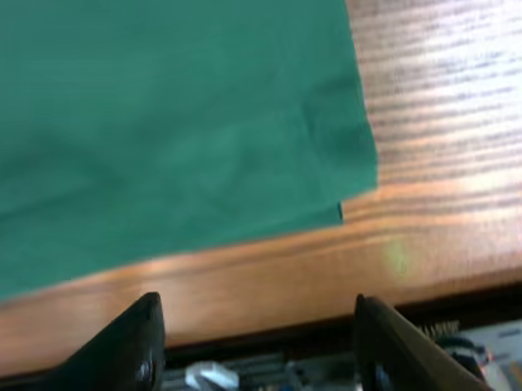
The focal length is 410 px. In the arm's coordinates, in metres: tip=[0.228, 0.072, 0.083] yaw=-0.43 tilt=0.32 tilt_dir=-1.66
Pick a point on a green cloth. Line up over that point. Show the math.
Green cloth: pixel (116, 115)
Spot straight below the gripper: (245, 93)
Error right in the image: about -0.052 m
Error up in the image: about -0.007 m
Image right, in the arm's axes = (cos(yaw), sin(yaw)) = (cos(-0.43), sin(-0.43)) = (0.909, -0.417)
Image up, in the arm's axes = (-sin(yaw), cos(yaw)) = (0.417, 0.909)
Move = error right * image right + error up * image up = -0.052 * (0.909, -0.417) + (-0.007) * (0.417, 0.909) = (-0.050, 0.015) m
Target = tip + move = (0.228, 0.072) + (-0.050, 0.015) = (0.178, 0.087) m
Distance to move = sqrt((-0.050)^2 + 0.015^2) = 0.052 m
Lined up before moving (within 0.02 m)? 0.052 >= 0.02, so no
